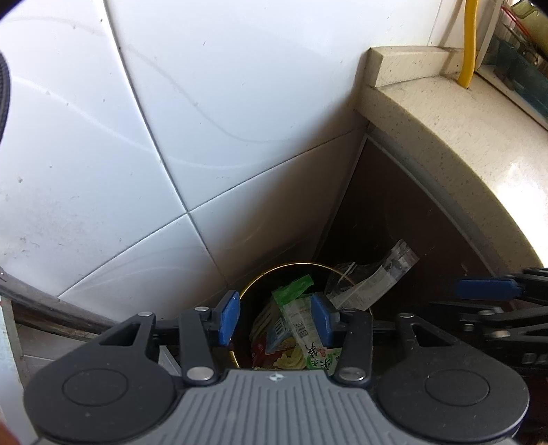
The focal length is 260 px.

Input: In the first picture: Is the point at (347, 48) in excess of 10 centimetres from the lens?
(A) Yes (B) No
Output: (A) Yes
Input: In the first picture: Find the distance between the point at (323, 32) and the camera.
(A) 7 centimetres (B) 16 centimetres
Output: (B) 16 centimetres
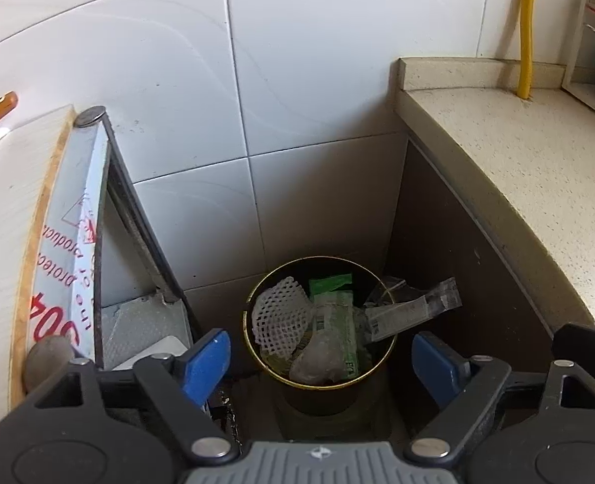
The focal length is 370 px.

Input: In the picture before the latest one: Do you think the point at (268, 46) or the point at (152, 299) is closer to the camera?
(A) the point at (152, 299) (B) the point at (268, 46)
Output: (B) the point at (268, 46)
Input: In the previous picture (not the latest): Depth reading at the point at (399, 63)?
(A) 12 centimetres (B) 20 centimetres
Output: (B) 20 centimetres
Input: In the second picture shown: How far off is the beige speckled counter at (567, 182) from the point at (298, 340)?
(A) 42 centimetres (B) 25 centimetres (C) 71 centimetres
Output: (A) 42 centimetres
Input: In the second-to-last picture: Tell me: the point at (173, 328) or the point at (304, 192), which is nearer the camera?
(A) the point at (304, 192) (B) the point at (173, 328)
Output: (B) the point at (173, 328)
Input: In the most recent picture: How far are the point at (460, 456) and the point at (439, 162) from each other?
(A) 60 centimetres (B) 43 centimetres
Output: (B) 43 centimetres
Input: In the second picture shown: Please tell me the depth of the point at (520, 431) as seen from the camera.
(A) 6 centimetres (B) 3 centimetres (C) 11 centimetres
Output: (A) 6 centimetres
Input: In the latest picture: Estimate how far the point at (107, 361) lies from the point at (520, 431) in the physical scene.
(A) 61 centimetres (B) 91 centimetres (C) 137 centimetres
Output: (A) 61 centimetres
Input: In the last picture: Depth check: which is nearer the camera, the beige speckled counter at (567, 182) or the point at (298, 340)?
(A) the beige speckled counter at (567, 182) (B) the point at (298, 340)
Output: (A) the beige speckled counter at (567, 182)
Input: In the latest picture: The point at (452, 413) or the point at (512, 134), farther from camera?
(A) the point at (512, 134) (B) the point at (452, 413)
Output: (A) the point at (512, 134)
